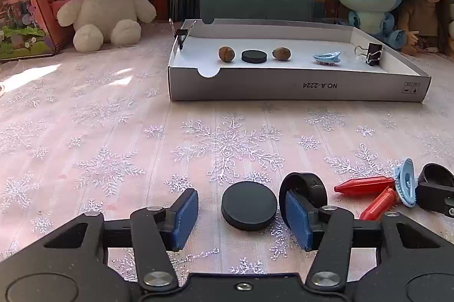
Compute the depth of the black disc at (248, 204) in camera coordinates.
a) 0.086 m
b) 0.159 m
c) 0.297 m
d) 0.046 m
b
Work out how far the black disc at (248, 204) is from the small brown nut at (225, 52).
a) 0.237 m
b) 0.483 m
a
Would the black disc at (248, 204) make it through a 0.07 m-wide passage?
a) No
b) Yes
b
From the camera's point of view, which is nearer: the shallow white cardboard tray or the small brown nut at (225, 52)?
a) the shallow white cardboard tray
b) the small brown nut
a
